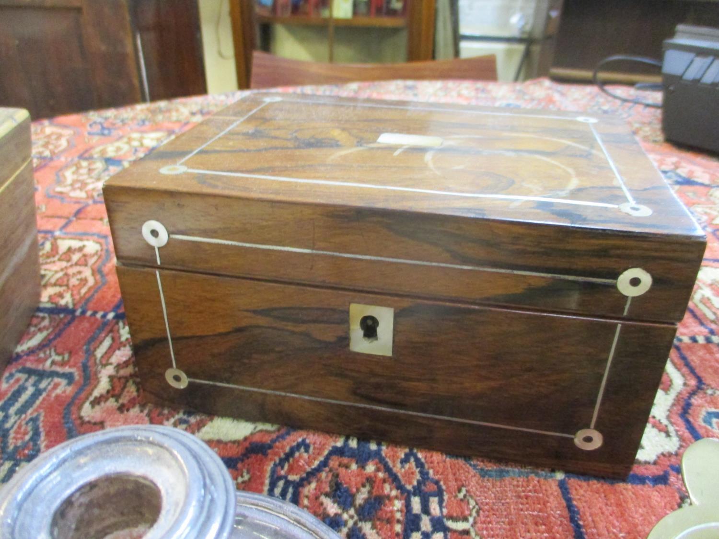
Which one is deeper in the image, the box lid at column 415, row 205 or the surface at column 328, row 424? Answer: surface at column 328, row 424
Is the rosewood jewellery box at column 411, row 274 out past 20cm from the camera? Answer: Yes
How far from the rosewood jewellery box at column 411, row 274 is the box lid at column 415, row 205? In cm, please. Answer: 3.2
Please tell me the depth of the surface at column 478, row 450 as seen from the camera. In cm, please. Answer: 42.1
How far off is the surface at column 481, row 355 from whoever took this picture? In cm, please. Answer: 39.8
